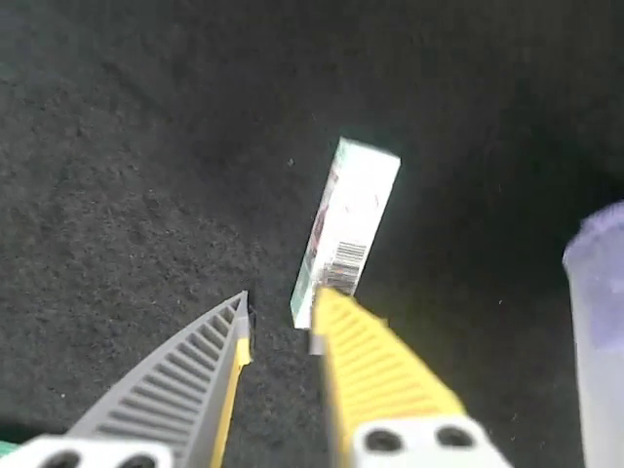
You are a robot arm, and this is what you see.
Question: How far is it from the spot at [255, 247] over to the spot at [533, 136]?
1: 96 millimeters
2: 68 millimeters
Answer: 1: 96 millimeters

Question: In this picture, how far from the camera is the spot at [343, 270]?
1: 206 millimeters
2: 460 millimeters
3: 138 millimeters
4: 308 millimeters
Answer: 3: 138 millimeters

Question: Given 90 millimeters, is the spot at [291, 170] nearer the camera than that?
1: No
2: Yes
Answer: 1: No

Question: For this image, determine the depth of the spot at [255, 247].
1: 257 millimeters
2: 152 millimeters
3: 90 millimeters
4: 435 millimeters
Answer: 2: 152 millimeters

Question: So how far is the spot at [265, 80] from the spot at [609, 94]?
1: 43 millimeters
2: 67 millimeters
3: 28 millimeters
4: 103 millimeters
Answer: 4: 103 millimeters

